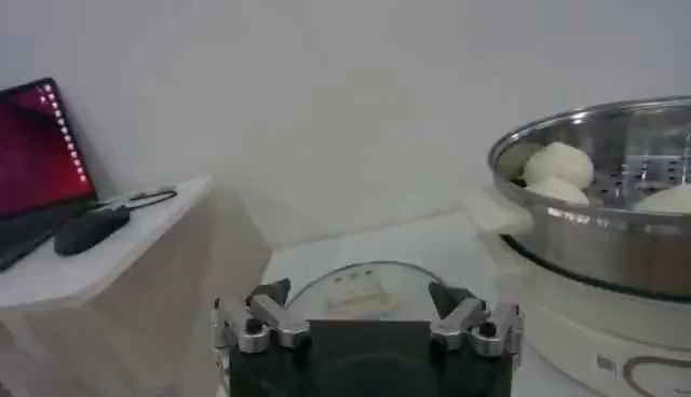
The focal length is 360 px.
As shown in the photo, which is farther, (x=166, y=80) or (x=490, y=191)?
(x=166, y=80)

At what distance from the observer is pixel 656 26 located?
58.0 centimetres

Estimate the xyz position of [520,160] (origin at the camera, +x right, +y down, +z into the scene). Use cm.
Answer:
(23.2, -5.1, 46.2)

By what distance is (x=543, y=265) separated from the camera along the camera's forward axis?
33.1 centimetres

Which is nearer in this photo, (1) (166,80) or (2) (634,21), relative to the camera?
(2) (634,21)

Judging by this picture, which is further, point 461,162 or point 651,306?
point 461,162

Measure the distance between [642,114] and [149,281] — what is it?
1019 millimetres

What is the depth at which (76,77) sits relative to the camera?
706 mm

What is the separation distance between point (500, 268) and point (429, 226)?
14.00 inches

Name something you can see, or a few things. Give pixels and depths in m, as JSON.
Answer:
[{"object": "partly cut-off laptop", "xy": [38, 162], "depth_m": 0.737}]

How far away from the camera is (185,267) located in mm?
867

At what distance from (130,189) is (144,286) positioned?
0.27 metres

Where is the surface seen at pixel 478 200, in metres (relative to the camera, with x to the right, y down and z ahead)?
(0.143, 0.001, 0.375)

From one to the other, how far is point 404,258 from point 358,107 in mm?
300

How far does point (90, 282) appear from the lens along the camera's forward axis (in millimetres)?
419

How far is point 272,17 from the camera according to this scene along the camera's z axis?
637 mm

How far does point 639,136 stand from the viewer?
1.475 ft

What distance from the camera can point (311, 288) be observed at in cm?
64.1
